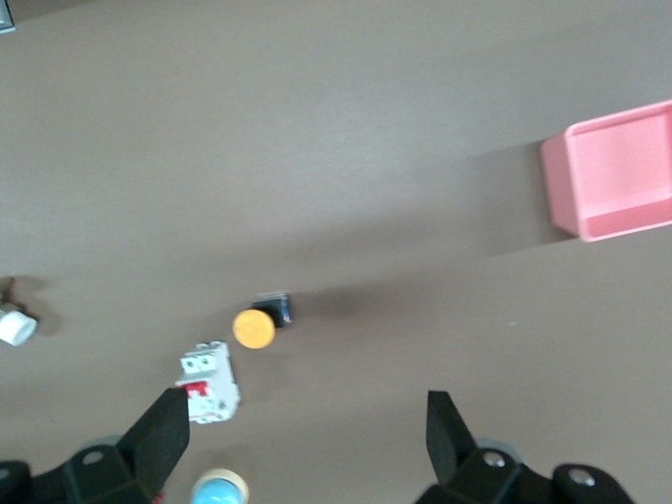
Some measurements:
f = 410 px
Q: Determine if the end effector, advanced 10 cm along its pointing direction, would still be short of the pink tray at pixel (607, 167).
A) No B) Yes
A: B
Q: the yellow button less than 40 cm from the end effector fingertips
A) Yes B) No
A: A
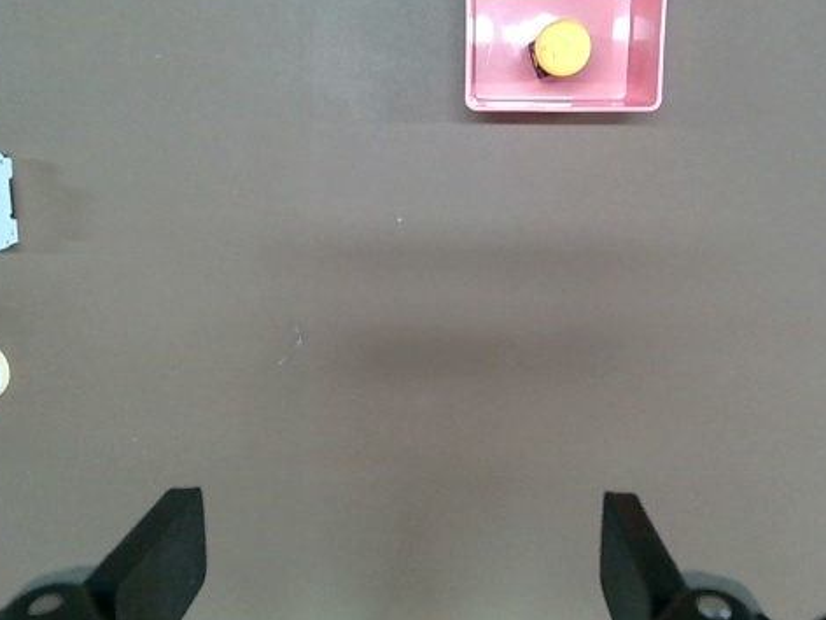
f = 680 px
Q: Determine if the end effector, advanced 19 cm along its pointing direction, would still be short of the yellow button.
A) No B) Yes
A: B
